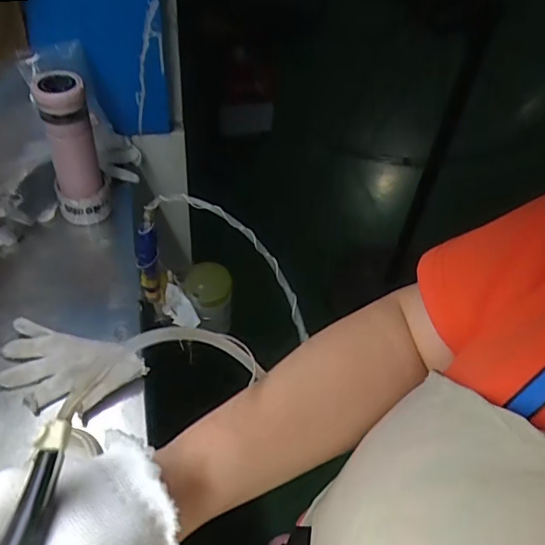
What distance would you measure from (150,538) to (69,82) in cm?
65.9

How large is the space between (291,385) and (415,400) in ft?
0.264

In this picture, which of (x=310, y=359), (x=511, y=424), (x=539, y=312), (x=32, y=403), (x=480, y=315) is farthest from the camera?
(x=32, y=403)

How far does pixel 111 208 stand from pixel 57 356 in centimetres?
31.1

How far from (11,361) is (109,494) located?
1.754 feet

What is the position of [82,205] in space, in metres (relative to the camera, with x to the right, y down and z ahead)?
(-0.303, -0.107, 0.827)

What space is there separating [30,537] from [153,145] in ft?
3.033

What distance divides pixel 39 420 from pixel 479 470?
576mm

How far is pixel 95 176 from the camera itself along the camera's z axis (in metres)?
0.821

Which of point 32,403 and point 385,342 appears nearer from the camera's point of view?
point 385,342

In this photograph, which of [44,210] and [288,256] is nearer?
[44,210]

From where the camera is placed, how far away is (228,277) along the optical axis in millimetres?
839

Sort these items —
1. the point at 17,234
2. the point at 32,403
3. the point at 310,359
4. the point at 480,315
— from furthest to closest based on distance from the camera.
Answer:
the point at 17,234 > the point at 32,403 > the point at 310,359 > the point at 480,315

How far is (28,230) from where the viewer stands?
86.2 cm

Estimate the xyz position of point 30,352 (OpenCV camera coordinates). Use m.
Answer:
(-0.320, 0.106, 0.684)

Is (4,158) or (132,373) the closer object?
(132,373)

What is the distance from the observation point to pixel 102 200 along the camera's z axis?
33.47 inches

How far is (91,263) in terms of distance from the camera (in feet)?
2.746

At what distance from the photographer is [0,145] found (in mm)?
837

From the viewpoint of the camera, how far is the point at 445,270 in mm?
291

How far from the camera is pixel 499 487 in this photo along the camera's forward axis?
18.9 centimetres

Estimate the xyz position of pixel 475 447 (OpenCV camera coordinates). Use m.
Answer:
(0.080, 0.069, 0.204)

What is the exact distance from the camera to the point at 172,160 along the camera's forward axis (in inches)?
42.92
